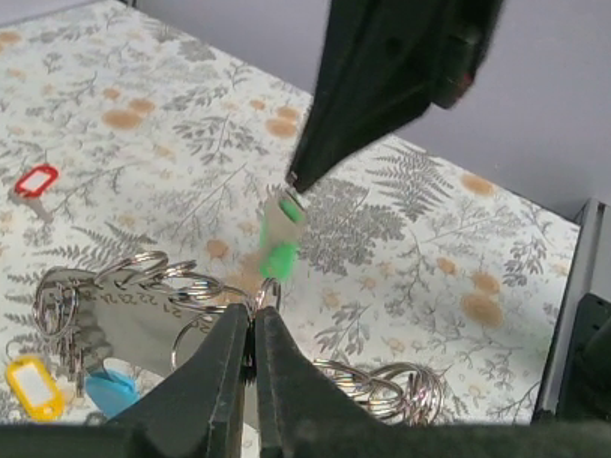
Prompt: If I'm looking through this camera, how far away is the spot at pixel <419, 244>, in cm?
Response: 58.2 centimetres.

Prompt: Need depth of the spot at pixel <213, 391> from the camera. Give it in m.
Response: 0.090 metres.

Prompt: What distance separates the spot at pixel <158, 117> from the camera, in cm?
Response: 63.1 centimetres.

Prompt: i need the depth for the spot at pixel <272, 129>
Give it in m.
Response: 0.677 metres.

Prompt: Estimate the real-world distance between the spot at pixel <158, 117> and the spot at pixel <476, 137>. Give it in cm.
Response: 41.0 centimetres.

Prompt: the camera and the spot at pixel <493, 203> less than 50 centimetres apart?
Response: No.

